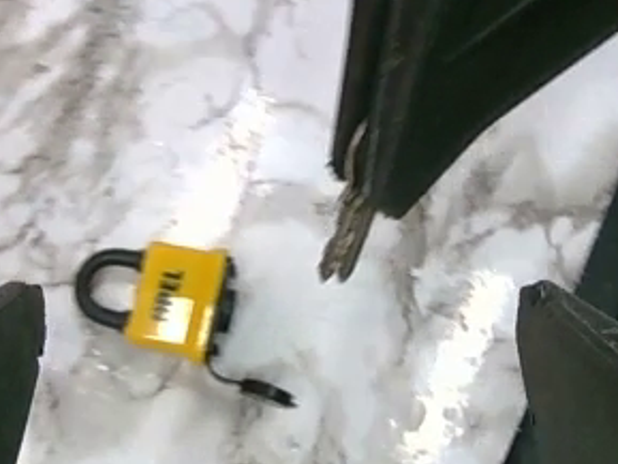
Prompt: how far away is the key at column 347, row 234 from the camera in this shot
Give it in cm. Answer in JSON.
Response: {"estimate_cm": 18.8}

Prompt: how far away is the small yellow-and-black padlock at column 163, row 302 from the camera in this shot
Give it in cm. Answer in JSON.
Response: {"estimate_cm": 34.4}

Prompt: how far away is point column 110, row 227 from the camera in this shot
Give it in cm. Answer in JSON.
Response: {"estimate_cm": 37.6}

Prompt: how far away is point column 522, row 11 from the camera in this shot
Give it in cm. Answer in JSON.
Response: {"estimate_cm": 17.2}

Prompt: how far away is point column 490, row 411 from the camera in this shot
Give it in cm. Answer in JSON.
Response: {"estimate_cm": 38.1}

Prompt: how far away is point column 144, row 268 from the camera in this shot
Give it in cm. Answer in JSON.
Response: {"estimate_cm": 34.8}

